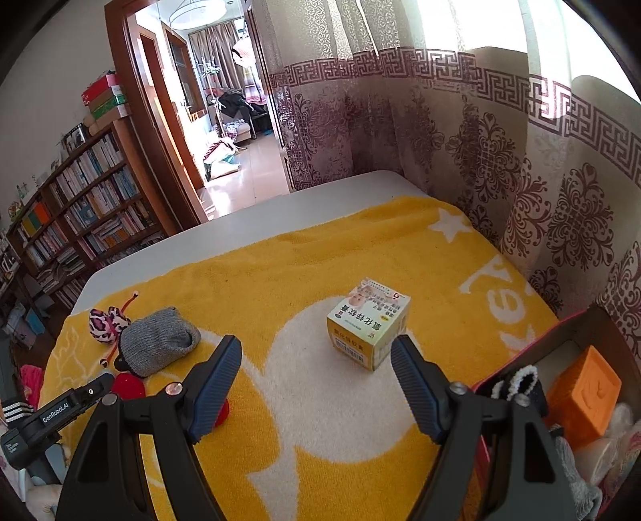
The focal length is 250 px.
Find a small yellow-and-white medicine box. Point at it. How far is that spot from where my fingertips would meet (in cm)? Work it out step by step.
Where the fingertips would meet: at (317, 341), depth ≈ 12.9 cm
Small yellow-and-white medicine box: at (368, 319), depth ≈ 17.1 cm
Ahead = object depth − fingertip depth = 17.1 − 12.9 = 4.2 cm
Right of the fingertips ≈ 3.6 cm
Down from the fingertips ≈ -0.4 cm
Distance = √(ahead² + right² + down²) = √(4.2² + 3.6² + (-0.4)²) = 5.5 cm
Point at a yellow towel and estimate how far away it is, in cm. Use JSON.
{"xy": [319, 437], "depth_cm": 15.4}
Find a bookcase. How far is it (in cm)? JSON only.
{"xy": [112, 216], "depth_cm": 120.0}
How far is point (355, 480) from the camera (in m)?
0.124
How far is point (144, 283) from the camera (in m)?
0.343
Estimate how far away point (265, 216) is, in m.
0.412
